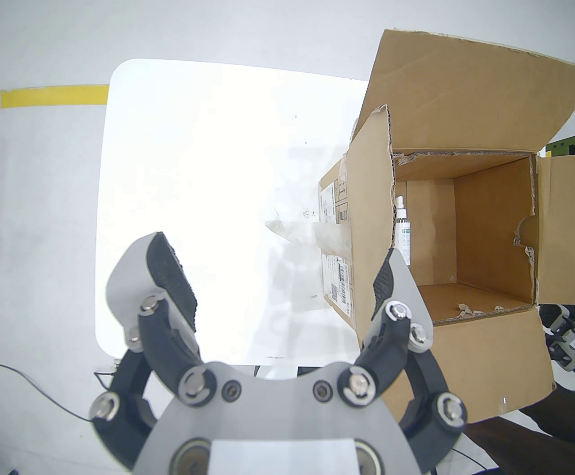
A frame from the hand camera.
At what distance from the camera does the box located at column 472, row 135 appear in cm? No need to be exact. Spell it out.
Twenty-six centimetres
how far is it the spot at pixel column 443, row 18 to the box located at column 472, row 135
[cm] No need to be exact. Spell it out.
One hundred fifty-one centimetres
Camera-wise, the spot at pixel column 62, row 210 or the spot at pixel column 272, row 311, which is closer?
The spot at pixel column 272, row 311
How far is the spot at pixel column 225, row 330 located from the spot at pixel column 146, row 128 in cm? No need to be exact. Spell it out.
Forty-two centimetres
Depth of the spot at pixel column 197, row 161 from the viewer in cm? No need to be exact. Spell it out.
Forty-one centimetres
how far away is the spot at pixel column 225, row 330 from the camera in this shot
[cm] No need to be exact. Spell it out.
Forty-two centimetres
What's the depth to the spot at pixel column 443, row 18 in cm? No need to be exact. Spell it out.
One hundred four centimetres
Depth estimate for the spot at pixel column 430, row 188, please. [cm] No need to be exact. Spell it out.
Forty-four centimetres
